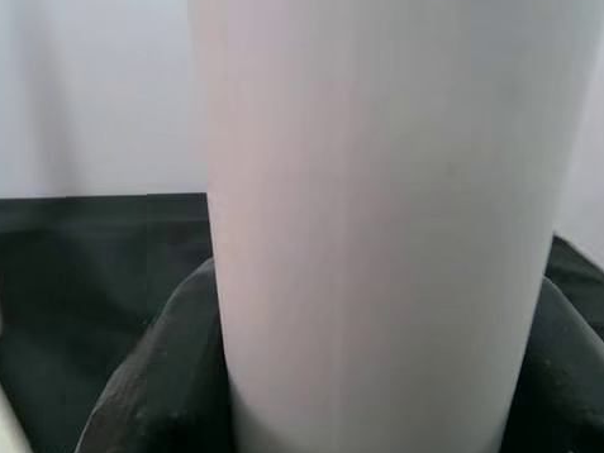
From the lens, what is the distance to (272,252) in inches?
2.09

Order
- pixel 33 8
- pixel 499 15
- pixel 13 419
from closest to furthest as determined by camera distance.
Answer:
1. pixel 499 15
2. pixel 13 419
3. pixel 33 8

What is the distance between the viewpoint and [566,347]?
6.0 centimetres

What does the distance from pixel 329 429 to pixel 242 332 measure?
1.4 cm

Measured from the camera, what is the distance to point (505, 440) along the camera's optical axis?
62 millimetres

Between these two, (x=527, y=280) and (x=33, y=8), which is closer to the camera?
(x=527, y=280)

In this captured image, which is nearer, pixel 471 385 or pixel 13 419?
pixel 471 385

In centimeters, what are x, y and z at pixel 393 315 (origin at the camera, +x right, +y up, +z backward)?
(0.9, -0.9, -5.2)

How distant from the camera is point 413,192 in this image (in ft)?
0.17

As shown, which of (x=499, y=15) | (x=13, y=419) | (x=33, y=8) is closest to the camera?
(x=499, y=15)

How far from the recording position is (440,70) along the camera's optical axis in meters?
0.05

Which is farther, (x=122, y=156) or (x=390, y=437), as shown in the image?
(x=122, y=156)

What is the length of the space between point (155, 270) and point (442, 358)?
343 mm

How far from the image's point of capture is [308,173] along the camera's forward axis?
5.2 cm

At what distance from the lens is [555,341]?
0.199 feet

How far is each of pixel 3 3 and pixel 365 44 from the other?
45.7 centimetres

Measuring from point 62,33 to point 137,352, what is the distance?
1.420 ft

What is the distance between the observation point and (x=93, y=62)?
16.97 inches

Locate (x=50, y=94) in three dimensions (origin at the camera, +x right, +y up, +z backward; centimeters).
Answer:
(-21.6, 11.3, -43.7)

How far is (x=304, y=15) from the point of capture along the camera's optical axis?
0.159ft

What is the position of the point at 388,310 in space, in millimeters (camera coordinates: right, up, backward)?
(9, -9, -52)
